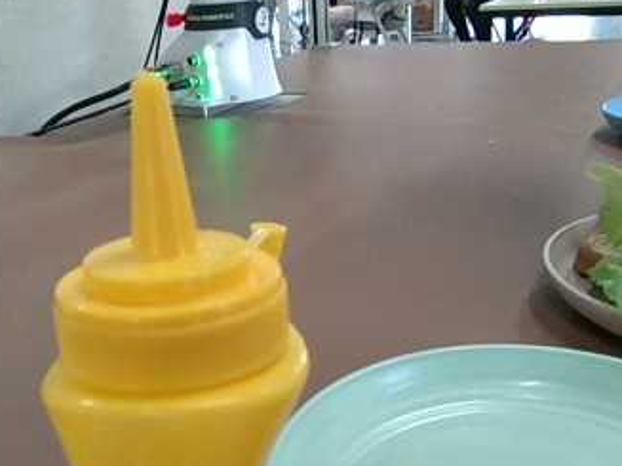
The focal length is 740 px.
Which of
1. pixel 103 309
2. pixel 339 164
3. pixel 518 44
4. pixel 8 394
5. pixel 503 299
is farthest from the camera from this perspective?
pixel 518 44

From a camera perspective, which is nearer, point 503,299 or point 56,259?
point 503,299

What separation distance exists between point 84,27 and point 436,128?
70.2 centimetres

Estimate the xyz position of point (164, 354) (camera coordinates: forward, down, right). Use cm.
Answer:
(11.1, 1.9, -2.2)

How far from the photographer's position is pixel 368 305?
0.465m

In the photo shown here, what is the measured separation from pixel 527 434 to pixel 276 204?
0.384m

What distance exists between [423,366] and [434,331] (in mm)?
80

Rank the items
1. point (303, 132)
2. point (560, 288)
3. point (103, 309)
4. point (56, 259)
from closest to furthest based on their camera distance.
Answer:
1. point (103, 309)
2. point (560, 288)
3. point (56, 259)
4. point (303, 132)

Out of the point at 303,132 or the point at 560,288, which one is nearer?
the point at 560,288

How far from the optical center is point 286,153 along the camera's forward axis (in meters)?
0.838

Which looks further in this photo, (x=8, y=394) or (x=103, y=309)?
(x=8, y=394)

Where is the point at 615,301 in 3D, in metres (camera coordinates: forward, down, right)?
(0.385, 0.035, 0.154)

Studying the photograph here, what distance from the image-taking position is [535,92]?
108.2 centimetres

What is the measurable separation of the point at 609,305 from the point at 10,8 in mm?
1038

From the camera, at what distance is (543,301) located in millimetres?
460

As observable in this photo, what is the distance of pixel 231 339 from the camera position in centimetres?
11.4

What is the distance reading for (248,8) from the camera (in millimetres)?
1090

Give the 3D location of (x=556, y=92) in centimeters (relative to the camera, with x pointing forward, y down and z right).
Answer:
(107.1, -19.5, 34.0)

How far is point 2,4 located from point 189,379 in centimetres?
116.3

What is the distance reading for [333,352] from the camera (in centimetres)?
41.2

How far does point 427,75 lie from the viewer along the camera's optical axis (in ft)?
4.227

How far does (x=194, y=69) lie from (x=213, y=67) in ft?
0.099

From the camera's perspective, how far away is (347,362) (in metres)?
0.402
